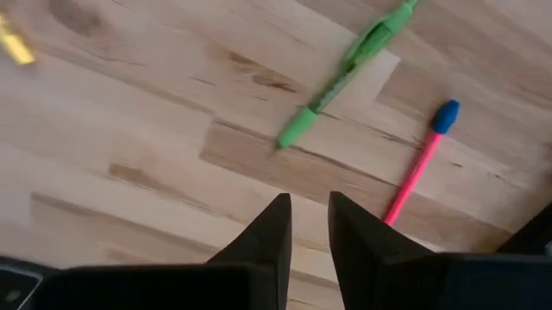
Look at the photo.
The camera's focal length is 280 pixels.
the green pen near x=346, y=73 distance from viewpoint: 19.3 cm.
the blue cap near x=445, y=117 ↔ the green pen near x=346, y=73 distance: 8.0 cm.
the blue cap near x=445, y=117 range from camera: 20.2 cm.
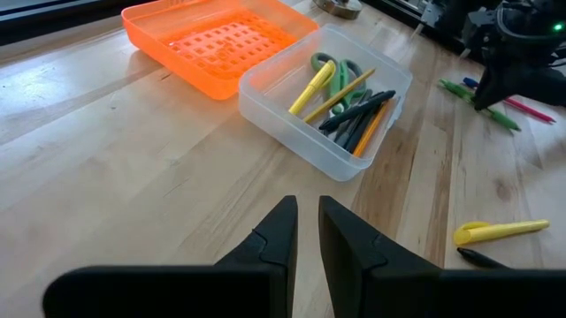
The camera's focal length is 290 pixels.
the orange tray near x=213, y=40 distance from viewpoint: 33.4 cm.
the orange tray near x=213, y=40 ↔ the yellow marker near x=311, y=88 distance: 13.3 cm.
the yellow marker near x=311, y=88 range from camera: 30.5 cm.
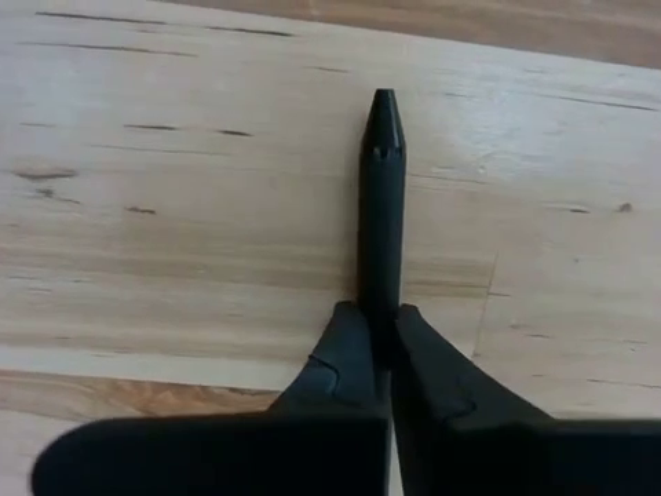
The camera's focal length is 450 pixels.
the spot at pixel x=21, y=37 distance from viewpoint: 8.0 cm.
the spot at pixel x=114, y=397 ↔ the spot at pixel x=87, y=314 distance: 2.1 cm.
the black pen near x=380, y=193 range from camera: 8.7 cm.
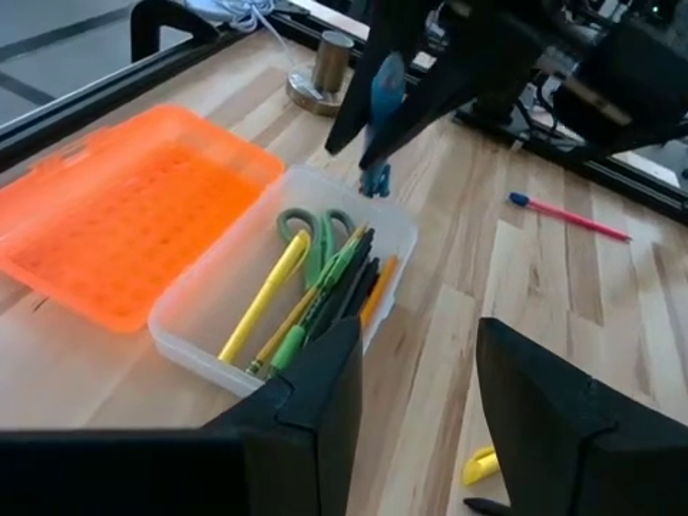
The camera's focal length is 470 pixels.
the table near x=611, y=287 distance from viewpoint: 50.5 cm.
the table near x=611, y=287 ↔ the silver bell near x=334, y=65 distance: 41.9 cm.
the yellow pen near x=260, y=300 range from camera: 34.8 cm.
